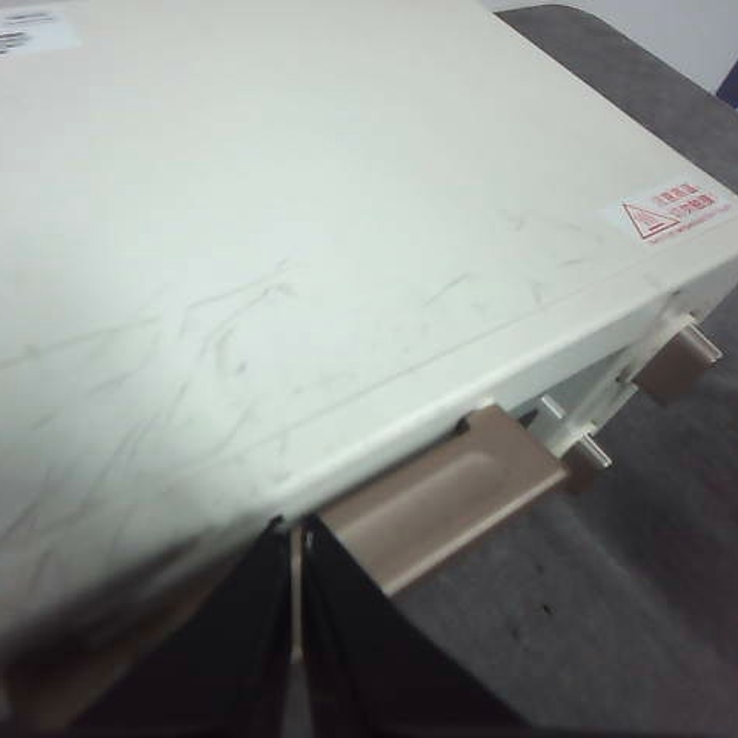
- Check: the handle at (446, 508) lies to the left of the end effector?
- no
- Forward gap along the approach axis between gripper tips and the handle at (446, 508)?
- Along the gripper's pointing direction, the handle at (446, 508) lies ahead of the fingertips by 3.1 cm.
